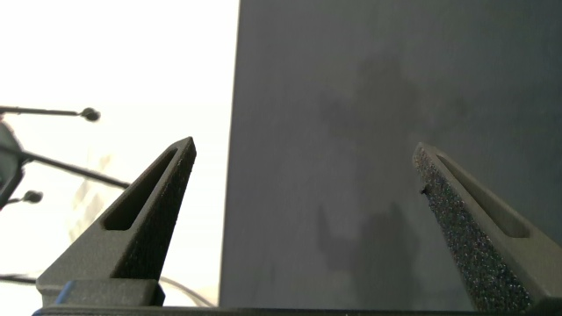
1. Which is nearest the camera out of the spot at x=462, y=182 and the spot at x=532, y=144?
Closer: the spot at x=462, y=182
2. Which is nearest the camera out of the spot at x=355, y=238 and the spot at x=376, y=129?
Closer: the spot at x=355, y=238
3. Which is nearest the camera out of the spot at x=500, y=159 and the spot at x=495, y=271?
Closer: the spot at x=495, y=271
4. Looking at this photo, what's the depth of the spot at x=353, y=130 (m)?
About 0.27 metres.
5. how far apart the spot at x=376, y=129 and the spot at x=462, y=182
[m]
0.17 metres or so.
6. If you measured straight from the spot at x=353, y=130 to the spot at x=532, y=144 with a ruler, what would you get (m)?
Approximately 0.16 metres.
